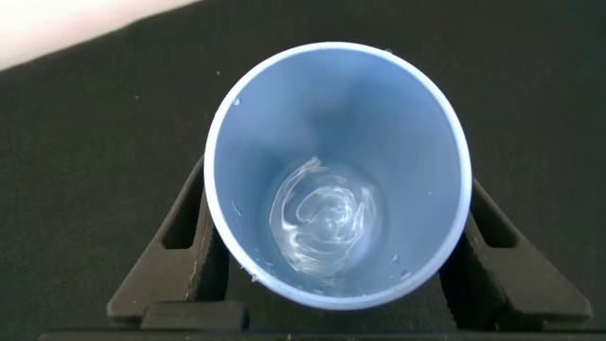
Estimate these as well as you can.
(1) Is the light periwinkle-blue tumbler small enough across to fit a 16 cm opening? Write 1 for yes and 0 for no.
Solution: 1
